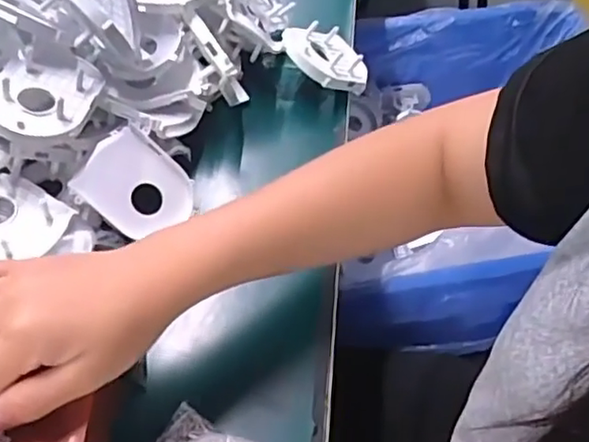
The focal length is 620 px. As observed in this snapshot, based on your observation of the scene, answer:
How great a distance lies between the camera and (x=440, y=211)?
0.405 meters

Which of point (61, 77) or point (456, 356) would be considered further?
point (456, 356)

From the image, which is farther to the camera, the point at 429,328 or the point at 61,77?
the point at 429,328

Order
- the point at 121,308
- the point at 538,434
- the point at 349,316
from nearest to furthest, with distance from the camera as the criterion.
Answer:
the point at 538,434
the point at 121,308
the point at 349,316

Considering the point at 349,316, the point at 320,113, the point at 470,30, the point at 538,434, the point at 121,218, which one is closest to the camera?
the point at 538,434

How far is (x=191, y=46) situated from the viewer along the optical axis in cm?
51.9

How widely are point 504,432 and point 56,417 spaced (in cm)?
21.4

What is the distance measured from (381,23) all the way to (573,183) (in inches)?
22.77

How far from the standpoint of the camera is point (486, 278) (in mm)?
640

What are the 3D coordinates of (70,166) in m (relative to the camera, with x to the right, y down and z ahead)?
(-0.169, -0.041, 0.470)

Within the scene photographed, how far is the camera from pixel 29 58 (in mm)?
437

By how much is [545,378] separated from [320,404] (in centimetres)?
15.4

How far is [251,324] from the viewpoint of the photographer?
452mm

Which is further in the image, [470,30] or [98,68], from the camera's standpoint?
[470,30]

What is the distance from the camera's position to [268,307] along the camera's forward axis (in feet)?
1.489

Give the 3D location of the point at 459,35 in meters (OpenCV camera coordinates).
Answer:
(0.225, -0.252, 0.847)

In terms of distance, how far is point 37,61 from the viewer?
441mm

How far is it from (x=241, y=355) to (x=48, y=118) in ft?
0.682

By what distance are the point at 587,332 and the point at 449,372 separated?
429mm

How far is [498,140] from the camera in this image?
338mm

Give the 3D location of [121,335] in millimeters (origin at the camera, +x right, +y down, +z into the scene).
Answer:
(-85, 56, 305)

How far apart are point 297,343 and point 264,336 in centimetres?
2.8

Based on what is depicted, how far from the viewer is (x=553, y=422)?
0.856ft
